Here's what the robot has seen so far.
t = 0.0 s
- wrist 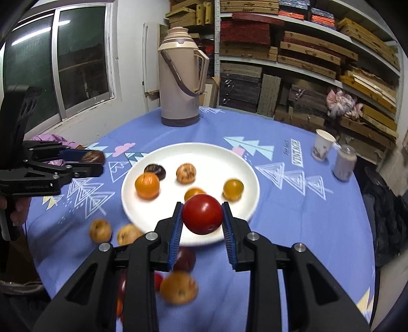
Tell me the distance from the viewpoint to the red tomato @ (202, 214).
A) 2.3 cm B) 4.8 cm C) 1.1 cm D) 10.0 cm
D
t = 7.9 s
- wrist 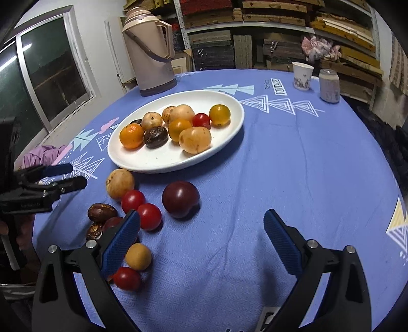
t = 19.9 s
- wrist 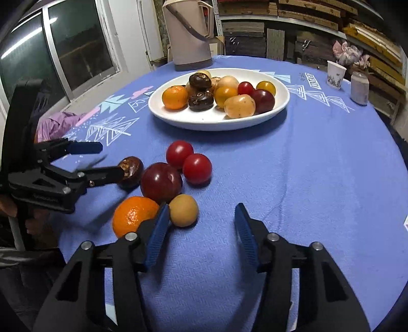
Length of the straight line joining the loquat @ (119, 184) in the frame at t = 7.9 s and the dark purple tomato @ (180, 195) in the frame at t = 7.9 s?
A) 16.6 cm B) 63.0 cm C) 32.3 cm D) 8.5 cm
D
